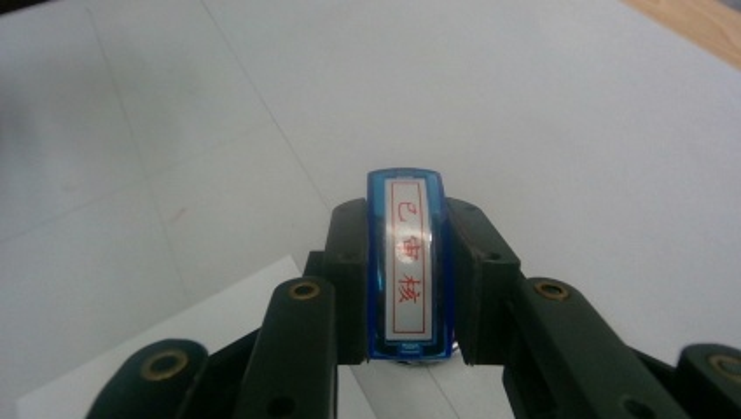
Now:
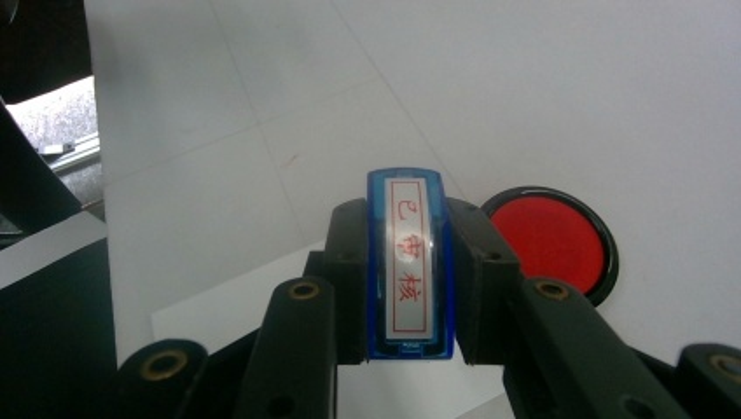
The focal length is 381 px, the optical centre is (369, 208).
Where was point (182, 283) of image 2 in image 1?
[56, 359]
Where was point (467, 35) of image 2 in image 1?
[358, 74]
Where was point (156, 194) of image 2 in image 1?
[32, 262]
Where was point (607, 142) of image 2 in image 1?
[485, 175]
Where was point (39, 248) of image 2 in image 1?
out of view
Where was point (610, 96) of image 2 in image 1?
[489, 129]
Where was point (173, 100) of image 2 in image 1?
[57, 156]
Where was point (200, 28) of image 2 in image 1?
[89, 76]
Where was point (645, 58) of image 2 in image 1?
[521, 90]
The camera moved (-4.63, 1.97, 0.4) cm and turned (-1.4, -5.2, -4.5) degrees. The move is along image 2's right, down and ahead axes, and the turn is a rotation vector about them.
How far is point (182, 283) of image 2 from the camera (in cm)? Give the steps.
Match in image 1: (56, 359)
Lens distortion: small
Without the rotation = (56, 359) rotated by (1.4, 5.2, 4.5) degrees = (103, 317)
Parallax in x = 103 - 182 = -79 px
Pixels from centre = 103 - 369 = -266 px
Depth = (focal length * move right - pixels from centre * move ahead) / parallax = (381 * (-4.63) - (-266) * 0.4) / (-79) = (-1764.03 - (-106.4)) / (-79) = -1657.63 / (-79) = 21.0 cm
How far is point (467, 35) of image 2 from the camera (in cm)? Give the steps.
Match in image 1: (358, 74)
Lens distortion: small
Without the rotation = (358, 74) rotated by (1.4, 5.2, 4.5) degrees = (404, 64)
Parallax in x = 404 - 467 = -63 px
Pixels from centre = 404 - 369 = 35 px
Depth = (focal length * move right - pixels from centre * move ahead) / parallax = (381 * (-4.63) - 35 * 0.4) / (-63) = (-1764.03 - 14) / (-63) = -1778.03 / (-63) = 28.2 cm
